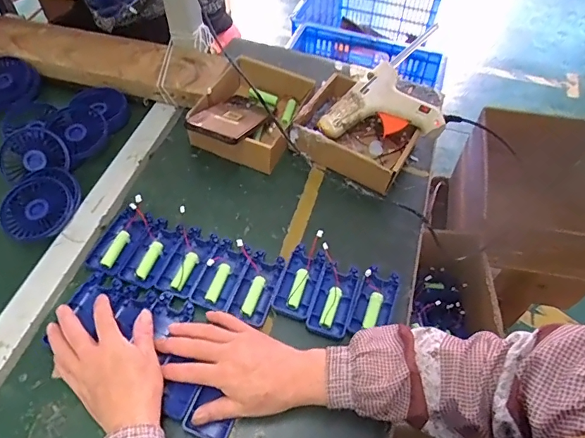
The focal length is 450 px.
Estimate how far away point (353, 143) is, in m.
0.64
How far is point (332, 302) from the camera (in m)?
0.52
